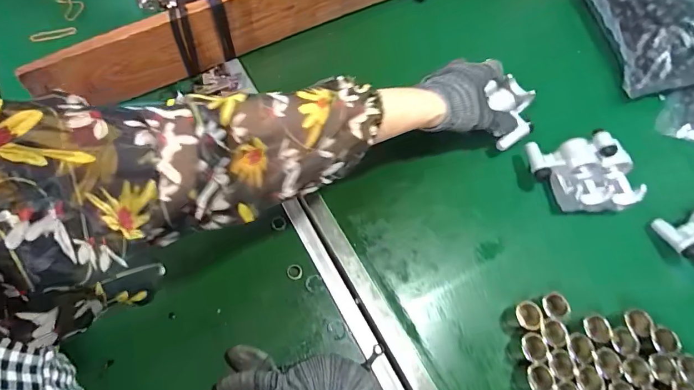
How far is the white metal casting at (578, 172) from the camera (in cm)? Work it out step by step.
Opposite edges: (529, 167), (633, 167)
Real size ≈ 11.4 cm
Size in pixels = 633 - 529 = 104 px
Focal length ≈ 410 px
Distance = focal length × real size / size in pixels = 410 × 11.4 / 104 = 44.9 cm
